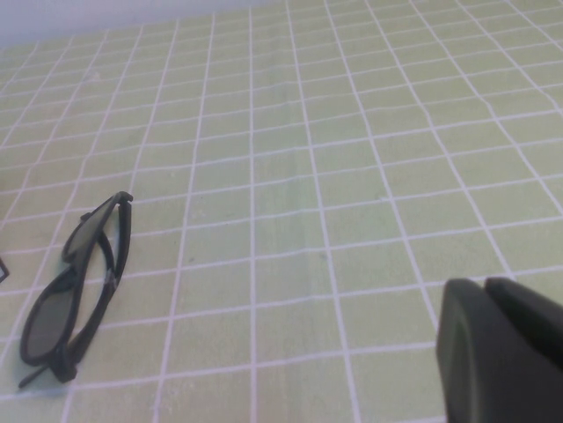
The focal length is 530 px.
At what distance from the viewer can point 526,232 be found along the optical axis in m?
0.332

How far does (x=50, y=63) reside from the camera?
698 millimetres

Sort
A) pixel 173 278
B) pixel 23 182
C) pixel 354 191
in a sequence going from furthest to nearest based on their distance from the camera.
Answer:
pixel 23 182 > pixel 354 191 > pixel 173 278

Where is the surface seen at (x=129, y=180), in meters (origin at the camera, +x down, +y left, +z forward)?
(-0.035, 0.124, 0.441)

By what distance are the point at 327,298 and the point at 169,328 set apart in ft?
0.312

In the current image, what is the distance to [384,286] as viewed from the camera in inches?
12.44

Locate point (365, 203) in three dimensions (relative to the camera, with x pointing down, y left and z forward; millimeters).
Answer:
(-14, -61, 378)

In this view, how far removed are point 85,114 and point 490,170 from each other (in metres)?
0.402

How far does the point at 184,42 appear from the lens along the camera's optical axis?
2.221ft

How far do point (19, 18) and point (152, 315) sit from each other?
59.7cm

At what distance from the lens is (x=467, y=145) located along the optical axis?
41.4 centimetres

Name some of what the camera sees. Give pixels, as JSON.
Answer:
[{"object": "glasses", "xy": [80, 282]}]

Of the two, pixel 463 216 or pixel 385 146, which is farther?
pixel 385 146

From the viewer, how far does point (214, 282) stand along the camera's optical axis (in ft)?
1.112

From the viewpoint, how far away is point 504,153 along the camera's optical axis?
0.399 metres

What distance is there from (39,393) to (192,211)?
0.522 ft

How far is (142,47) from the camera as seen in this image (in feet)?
2.267

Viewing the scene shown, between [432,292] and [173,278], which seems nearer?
[432,292]
